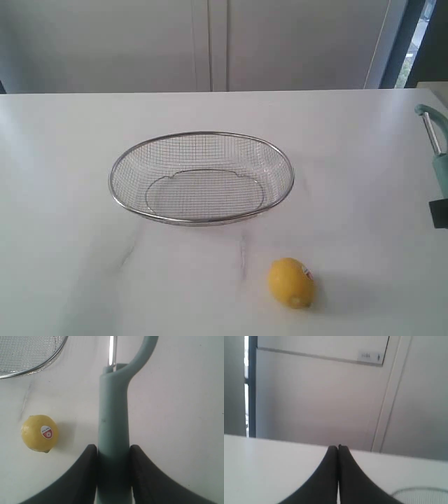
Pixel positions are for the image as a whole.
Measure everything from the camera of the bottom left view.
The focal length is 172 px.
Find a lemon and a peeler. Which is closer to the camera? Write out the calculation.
Lemon: at (39, 432), depth ≈ 27.7 cm
Peeler: at (113, 420), depth ≈ 10.4 cm
Comparison: 10.4 < 27.7
Answer: peeler
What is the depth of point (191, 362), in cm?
34.8
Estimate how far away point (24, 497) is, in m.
0.30
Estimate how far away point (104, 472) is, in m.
0.10
